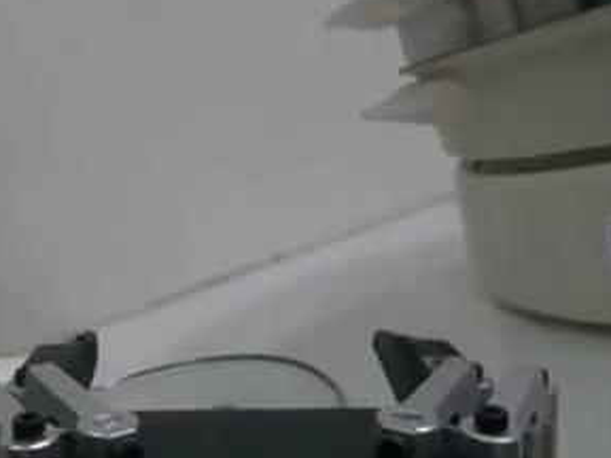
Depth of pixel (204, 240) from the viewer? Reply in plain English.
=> Roughly 73.1 cm from the viewpoint.
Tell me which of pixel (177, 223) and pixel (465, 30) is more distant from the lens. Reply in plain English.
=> That would be pixel (177, 223).
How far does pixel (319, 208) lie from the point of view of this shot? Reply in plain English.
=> Looks like 75.0 cm.
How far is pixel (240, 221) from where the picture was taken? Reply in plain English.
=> Estimated at 73.6 cm.
